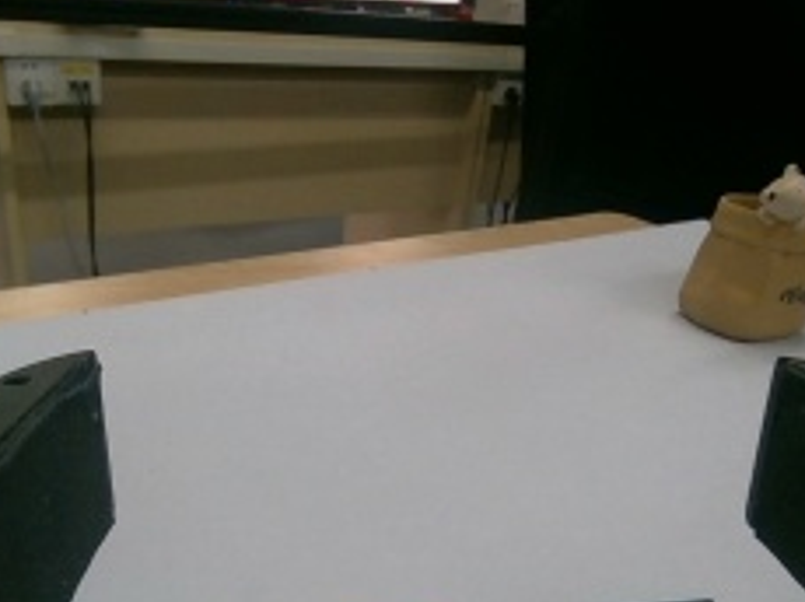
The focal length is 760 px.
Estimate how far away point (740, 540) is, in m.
0.296
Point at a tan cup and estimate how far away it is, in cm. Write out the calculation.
Location: (757, 271)
Opposite edges: (733, 339), (774, 224)
Span in pixels = sqrt((774 - 733)**2 + (339 - 224)**2) = 122 px
Physical span ~ 7.2 cm
Depth = focal length * physical span / span in pixels = 760 * 7.2 / 122 = 44.9 cm
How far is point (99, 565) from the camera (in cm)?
25.5
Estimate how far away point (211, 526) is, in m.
0.277
